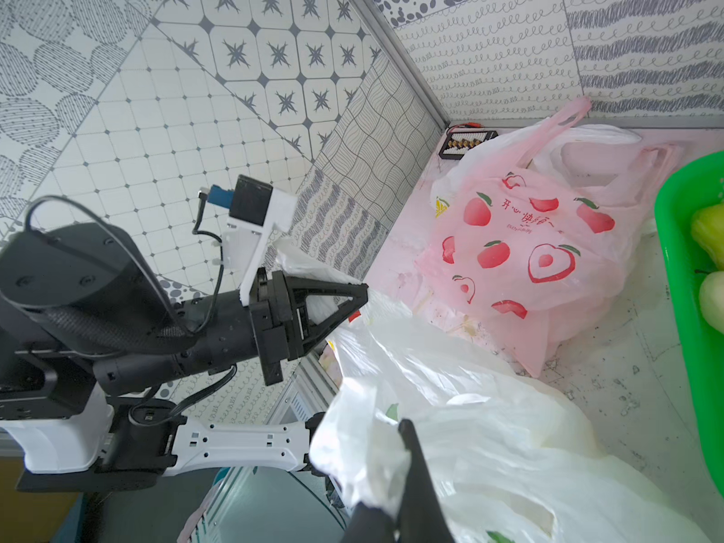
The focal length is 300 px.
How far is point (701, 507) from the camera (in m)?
0.329
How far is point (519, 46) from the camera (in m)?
0.565
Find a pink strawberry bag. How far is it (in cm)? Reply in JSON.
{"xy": [526, 255], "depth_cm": 47.2}
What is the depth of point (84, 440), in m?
0.279
